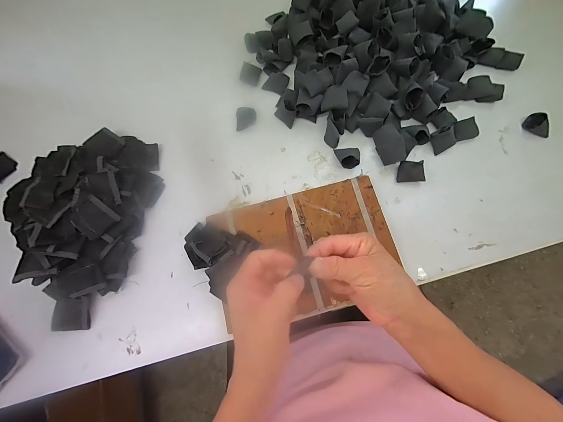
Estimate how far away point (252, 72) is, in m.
0.447
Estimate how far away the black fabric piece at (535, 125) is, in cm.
40.8
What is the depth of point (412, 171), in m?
0.383
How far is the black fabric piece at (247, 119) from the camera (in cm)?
43.7
